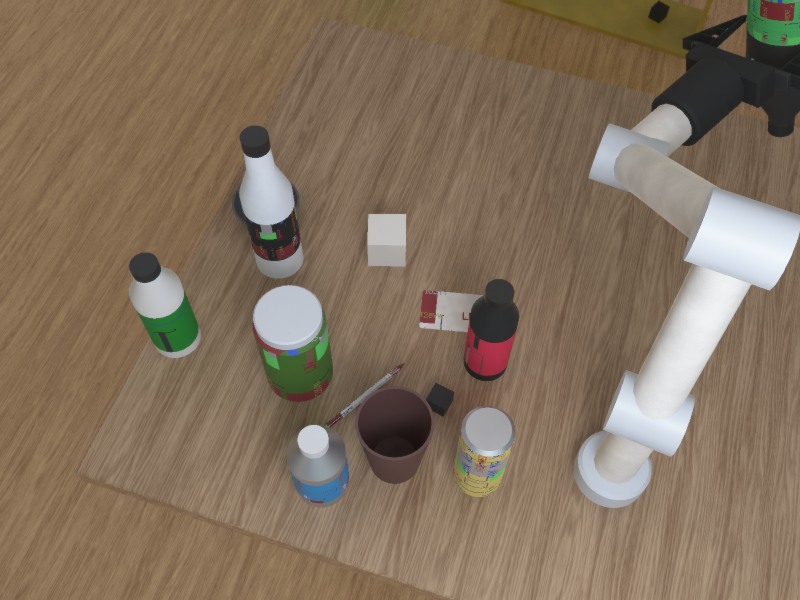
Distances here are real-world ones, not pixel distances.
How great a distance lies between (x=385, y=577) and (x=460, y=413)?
201 millimetres

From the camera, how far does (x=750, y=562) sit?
892mm

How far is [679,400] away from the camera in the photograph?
746mm

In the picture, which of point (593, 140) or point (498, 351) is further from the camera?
point (593, 140)

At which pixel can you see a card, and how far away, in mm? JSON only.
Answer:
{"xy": [446, 310], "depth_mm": 1045}

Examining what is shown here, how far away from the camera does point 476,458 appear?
2.710 feet

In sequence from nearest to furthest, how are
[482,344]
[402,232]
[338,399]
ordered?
[482,344] < [338,399] < [402,232]

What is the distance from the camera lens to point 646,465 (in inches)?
35.80

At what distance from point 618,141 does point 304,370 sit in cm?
40.2

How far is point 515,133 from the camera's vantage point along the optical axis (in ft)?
3.91

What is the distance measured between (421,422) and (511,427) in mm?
112

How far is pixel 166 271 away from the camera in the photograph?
3.006 feet

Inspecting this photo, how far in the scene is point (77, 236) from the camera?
6.748 ft

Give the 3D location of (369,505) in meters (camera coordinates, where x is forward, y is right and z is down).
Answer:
(0.921, -0.033, 0.223)

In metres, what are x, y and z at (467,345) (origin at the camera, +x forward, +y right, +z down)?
(0.963, 0.076, 0.052)

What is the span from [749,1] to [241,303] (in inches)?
26.57

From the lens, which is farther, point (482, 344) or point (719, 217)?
point (482, 344)

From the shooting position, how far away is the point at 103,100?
2283 mm

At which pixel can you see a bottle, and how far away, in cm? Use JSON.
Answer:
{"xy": [318, 465], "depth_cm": 83.8}
